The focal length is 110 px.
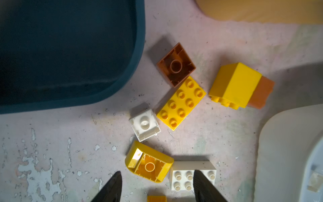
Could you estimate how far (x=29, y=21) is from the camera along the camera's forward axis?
0.12 m

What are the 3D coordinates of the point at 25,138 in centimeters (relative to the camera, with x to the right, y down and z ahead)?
(-17.4, 3.5, 14.8)

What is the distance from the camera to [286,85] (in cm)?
16.2

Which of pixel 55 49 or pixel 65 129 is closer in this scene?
pixel 55 49

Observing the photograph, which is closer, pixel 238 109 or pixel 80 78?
pixel 80 78

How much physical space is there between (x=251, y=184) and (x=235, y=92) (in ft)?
0.57

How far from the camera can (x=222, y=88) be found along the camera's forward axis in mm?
131

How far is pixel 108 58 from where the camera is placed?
0.13m

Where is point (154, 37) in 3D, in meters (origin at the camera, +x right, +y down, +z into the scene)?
(-0.004, -0.079, 0.135)

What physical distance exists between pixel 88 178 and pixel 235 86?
0.23 m

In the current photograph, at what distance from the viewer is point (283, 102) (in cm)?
16.8

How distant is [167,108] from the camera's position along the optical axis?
0.480 ft

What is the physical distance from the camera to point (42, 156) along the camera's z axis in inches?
6.13

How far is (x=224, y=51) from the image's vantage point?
145 millimetres

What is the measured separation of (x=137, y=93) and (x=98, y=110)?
5.5cm

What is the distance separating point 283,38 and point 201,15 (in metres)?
0.11
